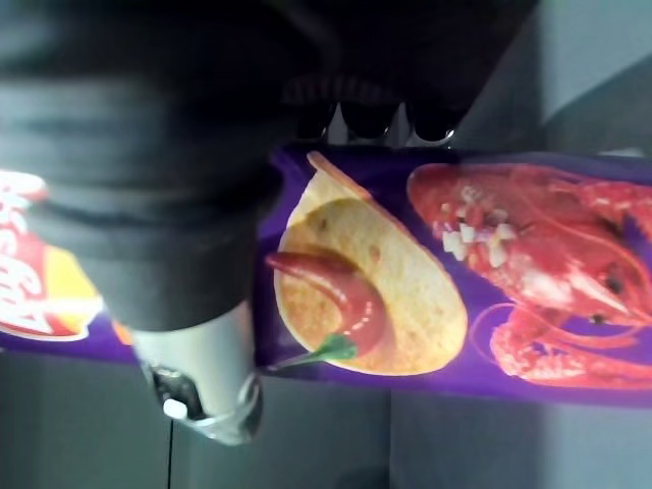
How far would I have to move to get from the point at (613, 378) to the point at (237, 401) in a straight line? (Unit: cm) around 9.6 cm
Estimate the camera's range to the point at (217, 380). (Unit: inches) around 2.8 in
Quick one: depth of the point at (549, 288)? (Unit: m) around 0.075 m
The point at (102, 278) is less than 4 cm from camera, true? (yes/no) no
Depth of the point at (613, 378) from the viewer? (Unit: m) around 0.078 m
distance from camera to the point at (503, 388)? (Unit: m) around 0.081 m
